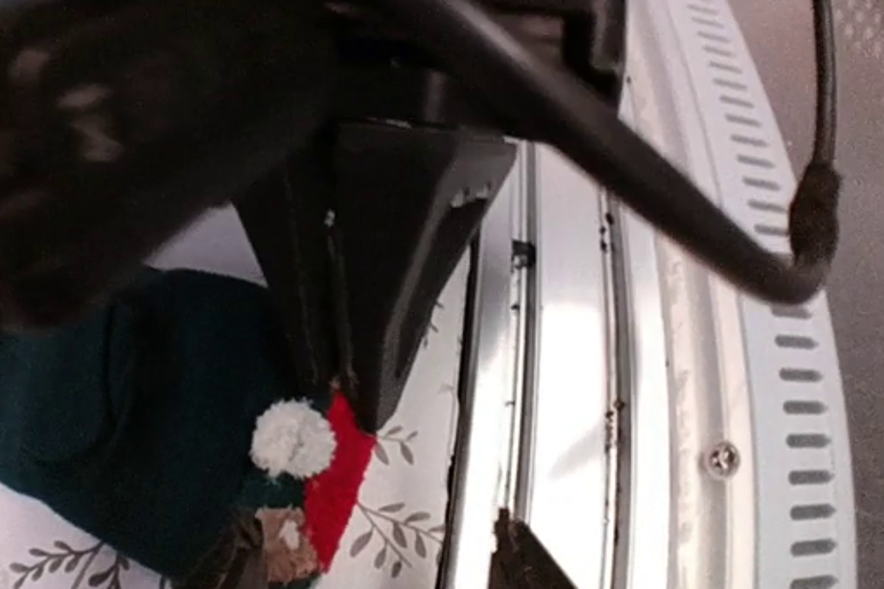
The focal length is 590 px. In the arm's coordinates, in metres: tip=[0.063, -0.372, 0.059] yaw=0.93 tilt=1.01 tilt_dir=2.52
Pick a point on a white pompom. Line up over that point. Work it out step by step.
White pompom: at (293, 439)
Where the gripper would land: (383, 559)
Offset right in the image ≈ -0.019 m
Offset up in the image ≈ 0.026 m
Image right, in the arm's axes = (cos(yaw), sin(yaw)) = (cos(0.93), sin(0.93)) = (0.598, 0.802)
Image up, in the arm's axes = (-sin(yaw), cos(yaw)) = (-0.802, 0.598)
Move = offset right × image right + offset up × image up = -0.019 × (0.598, 0.802) + 0.026 × (-0.802, 0.598) = (-0.032, 0.000) m
Goal = tip + move = (0.063, -0.372) + (-0.032, 0.000) = (0.031, -0.372) m
Length of the move = √((-0.032)² + 0.000²) = 0.032 m
Lined up to begin with (within 0.02 m)? 0.032 ≥ 0.02, so no
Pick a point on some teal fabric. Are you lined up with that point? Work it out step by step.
Teal fabric: at (115, 416)
Where the gripper would land: (383, 559)
Offset right in the image ≈ -0.073 m
Offset up in the image ≈ 0.034 m
Image right, in the arm's axes = (cos(yaw), sin(yaw)) = (cos(0.93), sin(0.93)) = (0.598, 0.802)
Image up, in the arm's axes = (-sin(yaw), cos(yaw)) = (-0.802, 0.598)
Move = offset right × image right + offset up × image up = -0.073 × (0.598, 0.802) + 0.034 × (-0.802, 0.598) = (-0.071, -0.038) m
Goal = tip + move = (0.063, -0.372) + (-0.071, -0.038) = (-0.008, -0.410) m
Length of the move = √((-0.071)² + (-0.038)²) = 0.081 m
Lined up (within 0.02 m)? 0.081 ≥ 0.02, so no
